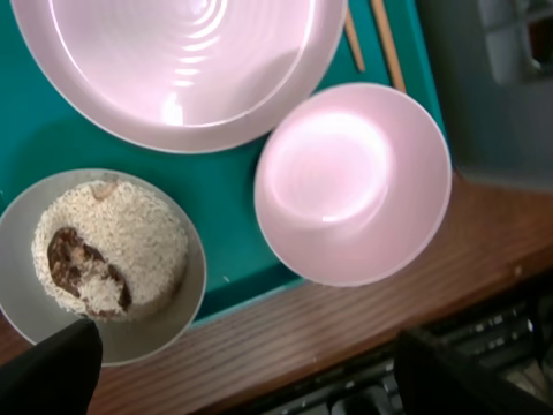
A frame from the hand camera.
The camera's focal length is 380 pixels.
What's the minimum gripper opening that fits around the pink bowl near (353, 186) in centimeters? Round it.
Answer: roughly 12 centimetres
